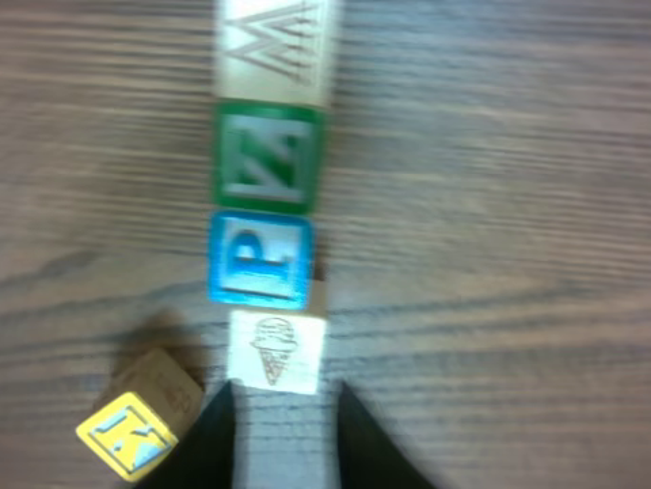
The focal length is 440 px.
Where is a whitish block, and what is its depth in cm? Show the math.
Location: (277, 33)
Opposite edges: (219, 44), (334, 54)
Apparent size = √((334 − 219)² + (54 − 44)²) = 115 px
True size ≈ 3.0 cm
Distance from the camera = focal length × true size ÷ apparent size = 440 × 3.0 ÷ 115 = 11.5 cm
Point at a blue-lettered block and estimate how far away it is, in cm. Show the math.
Location: (262, 243)
Opposite edges: (211, 255), (310, 265)
Apparent size = √((310 − 211)² + (265 − 255)²) = 100 px
True size ≈ 3.0 cm
Distance from the camera = focal length × true size ÷ apparent size = 440 × 3.0 ÷ 100 = 13.2 cm
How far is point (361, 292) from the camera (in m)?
0.165
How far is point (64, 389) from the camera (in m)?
0.188
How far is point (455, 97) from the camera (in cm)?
14.2
